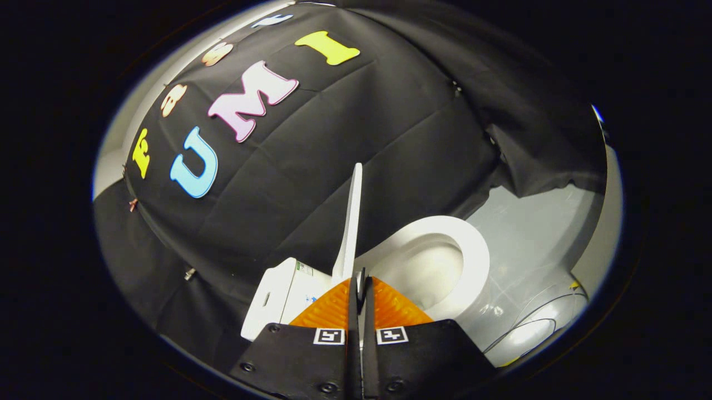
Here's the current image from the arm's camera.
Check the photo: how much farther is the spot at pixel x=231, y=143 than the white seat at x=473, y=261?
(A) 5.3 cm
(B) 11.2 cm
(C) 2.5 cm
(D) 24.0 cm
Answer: D
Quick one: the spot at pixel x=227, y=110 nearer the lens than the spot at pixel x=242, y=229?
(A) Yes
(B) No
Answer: A
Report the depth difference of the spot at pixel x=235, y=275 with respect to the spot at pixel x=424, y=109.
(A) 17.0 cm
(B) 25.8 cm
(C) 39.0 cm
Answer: A
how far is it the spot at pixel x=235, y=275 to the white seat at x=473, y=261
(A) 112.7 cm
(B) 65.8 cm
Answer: A
